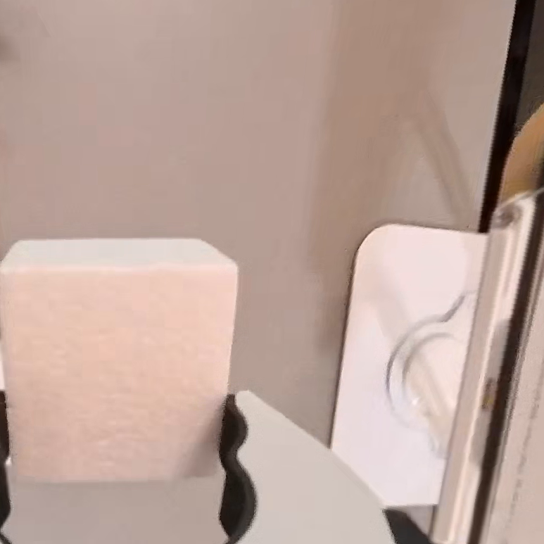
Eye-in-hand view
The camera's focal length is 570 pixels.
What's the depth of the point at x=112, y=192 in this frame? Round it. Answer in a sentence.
From the viewpoint of this photo, the point at x=112, y=192 is 39 cm away.
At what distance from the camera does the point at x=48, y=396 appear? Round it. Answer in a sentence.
The range from the camera to the point at x=48, y=396 is 11 cm.
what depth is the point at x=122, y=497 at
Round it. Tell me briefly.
The point at x=122, y=497 is at a depth of 38 cm.
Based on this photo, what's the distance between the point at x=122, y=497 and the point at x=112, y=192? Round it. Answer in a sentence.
The vector from the point at x=122, y=497 to the point at x=112, y=192 has a length of 22 cm.
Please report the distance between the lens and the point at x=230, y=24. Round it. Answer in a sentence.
Looking through the camera, the point at x=230, y=24 is about 44 cm away.
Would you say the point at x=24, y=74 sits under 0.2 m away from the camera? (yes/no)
No
